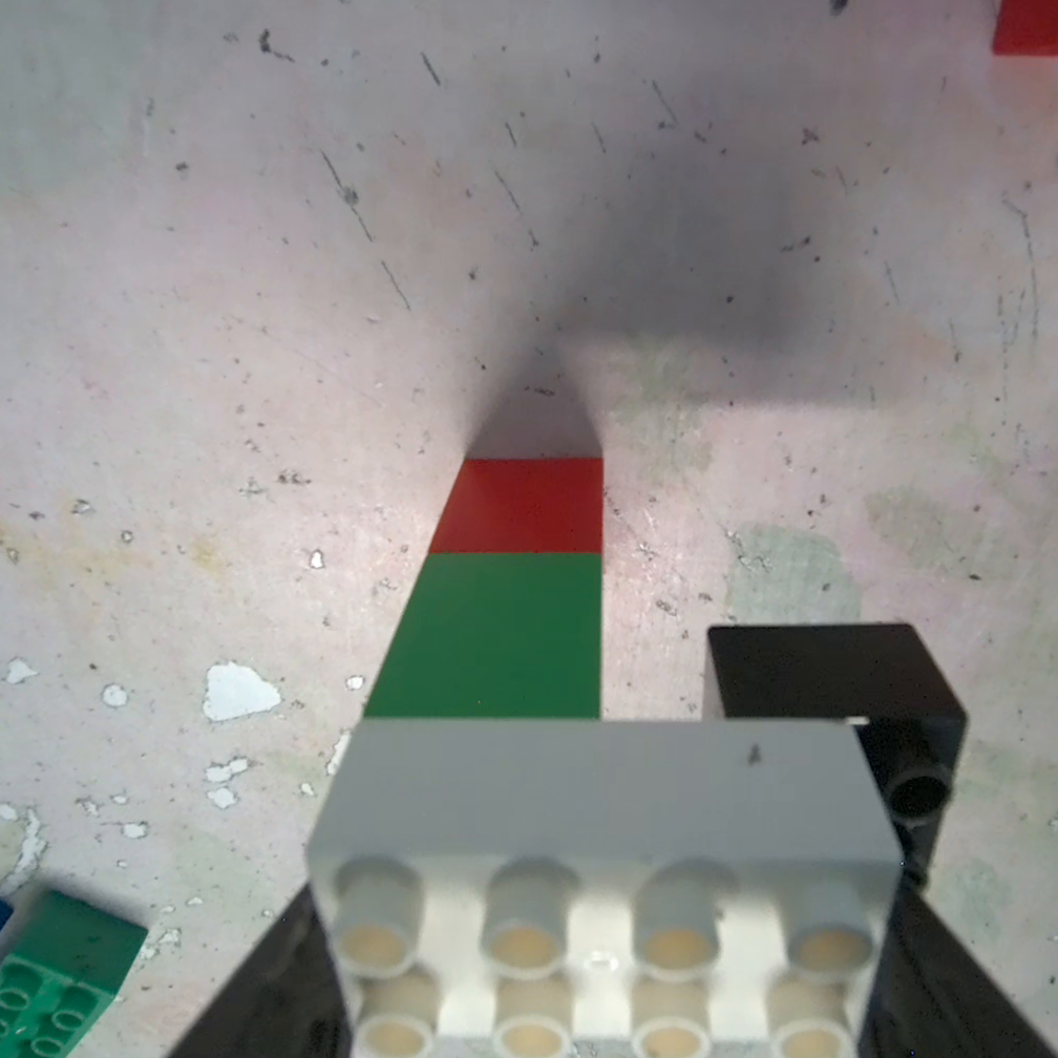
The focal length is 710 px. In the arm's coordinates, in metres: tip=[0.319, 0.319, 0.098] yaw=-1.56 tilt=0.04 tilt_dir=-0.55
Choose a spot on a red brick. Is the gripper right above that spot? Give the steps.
Red brick: at (526, 501)
Where the gripper would land: (583, 543)
Offset right in the image: about -0.012 m
Offset up in the image: about 0.021 m
Image right, in the arm's axes = (cos(yaw), sin(yaw)) = (cos(-1.56), sin(-1.56)) = (0.011, -1.000)
Image up, in the arm's axes = (-sin(yaw), cos(yaw)) = (1.000, 0.011)
Move = offset right * image right + offset up * image up = -0.012 * (0.011, -1.000) + 0.021 * (1.000, 0.011) = (0.021, 0.012) m
New position = tip + move = (0.319, 0.319) + (0.021, 0.012) = (0.340, 0.331) m
Distance to move = sqrt(0.021^2 + 0.012^2) = 0.024 m
Lined up (within 0.02 m)? 0.024 >= 0.02, so no
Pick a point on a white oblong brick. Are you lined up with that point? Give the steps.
White oblong brick: at (605, 873)
Where the gripper would land: (583, 543)
Offset right in the image: about 0.001 m
Offset up in the image: about 0.027 m (measured parallel to the ground, though from here the point appears below the landing spot)
Image right, in the arm's axes = (cos(yaw), sin(yaw)) = (cos(-1.56), sin(-1.56)) = (0.011, -1.000)
Image up, in the arm's axes = (-sin(yaw), cos(yaw)) = (1.000, 0.011)
Move = offset right * image right + offset up * image up = 0.001 * (0.011, -1.000) + 0.027 * (1.000, 0.011) = (0.027, -0.001) m
New position = tip + move = (0.319, 0.319) + (0.027, -0.001) = (0.346, 0.318) m
Distance to move = sqrt(0.027^2 + (-0.001)^2) = 0.027 m
Lined up (within 0.02 m)? 0.027 >= 0.02, so no
